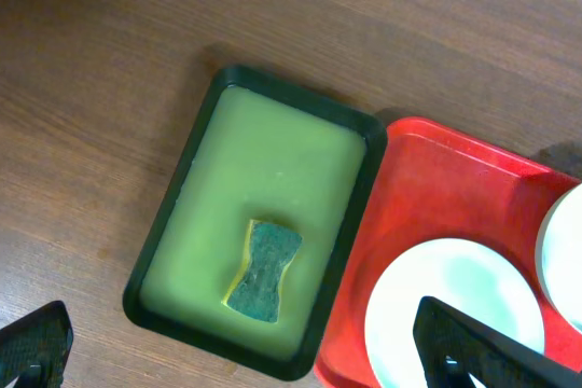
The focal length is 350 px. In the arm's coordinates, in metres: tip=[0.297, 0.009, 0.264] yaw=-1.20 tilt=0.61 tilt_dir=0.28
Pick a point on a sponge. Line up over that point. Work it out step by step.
Sponge: at (272, 241)
Spot straight below the gripper: (227, 266)
Offset right in the picture ≈ 0.044 m
Offset up in the picture ≈ 0.025 m
Picture right, in the arm's axes = (cos(yaw), sin(yaw)) = (cos(-1.20), sin(-1.20)) = (0.362, -0.932)
Picture up, in the arm's axes = (-sin(yaw), cos(yaw)) = (0.932, 0.362)
Move = offset right × picture right + offset up × picture up = 0.044 × (0.362, -0.932) + 0.025 × (0.932, 0.362) = (0.039, -0.032) m
Goal = tip + move = (0.297, 0.009) + (0.039, -0.032) = (0.336, -0.023) m
Length of the move = √(0.039² + (-0.032)²) = 0.050 m
Lined up before moving (within 0.02 m)? 0.050 ≥ 0.02, so no
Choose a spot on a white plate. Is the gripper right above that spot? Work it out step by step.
White plate: at (449, 268)
Spot straight below the gripper: (227, 266)
Offset right in the picture ≈ 0.241 m
Offset up in the picture ≈ -0.002 m
Picture right, in the arm's axes = (cos(yaw), sin(yaw)) = (cos(-1.20), sin(-1.20)) = (0.362, -0.932)
Picture up, in the arm's axes = (-sin(yaw), cos(yaw)) = (0.932, 0.362)
Move = offset right × picture right + offset up × picture up = 0.241 × (0.362, -0.932) + (-0.002) × (0.932, 0.362) = (0.085, -0.225) m
Goal = tip + move = (0.297, 0.009) + (0.085, -0.225) = (0.382, -0.216) m
Length of the move = √(0.085² + (-0.225)²) = 0.241 m
Lined up (within 0.02 m)? 0.241 ≥ 0.02, so no
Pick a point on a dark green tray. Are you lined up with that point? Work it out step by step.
Dark green tray: at (240, 75)
Spot straight below the gripper: (227, 266)
Offset right in the picture ≈ 0.010 m
Offset up in the picture ≈ 0.197 m
Picture right, in the arm's axes = (cos(yaw), sin(yaw)) = (cos(-1.20), sin(-1.20)) = (0.362, -0.932)
Picture up, in the arm's axes = (-sin(yaw), cos(yaw)) = (0.932, 0.362)
Move = offset right × picture right + offset up × picture up = 0.010 × (0.362, -0.932) + 0.197 × (0.932, 0.362) = (0.187, 0.062) m
Goal = tip + move = (0.297, 0.009) + (0.187, 0.062) = (0.484, 0.071) m
Length of the move = √(0.187² + 0.062²) = 0.197 m
Lined up (within 0.02 m)? 0.197 ≥ 0.02, so no
